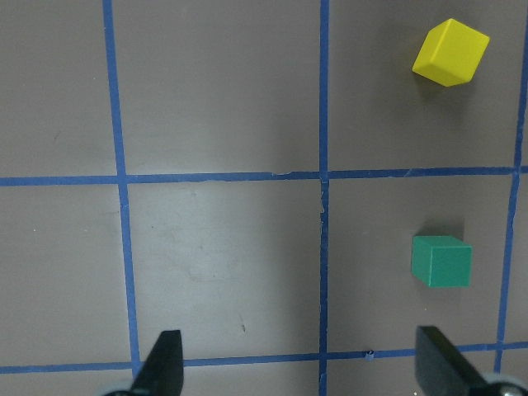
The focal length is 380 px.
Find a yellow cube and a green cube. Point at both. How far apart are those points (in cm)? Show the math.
Yellow cube: at (451, 54), depth: about 40.1 cm
Green cube: at (441, 261), depth: about 43.7 cm
Difference in the image plane: about 22.4 cm
Depth difference = 43.7 - 40.1 = 3.6 cm
Total distance = sqrt(difference in the image plane^2 + depth difference^2) = sqrt(22.4^2 + 3.6^2) = 22.7 cm
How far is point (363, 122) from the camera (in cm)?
45.6
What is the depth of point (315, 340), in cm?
50.0
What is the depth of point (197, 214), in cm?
46.5
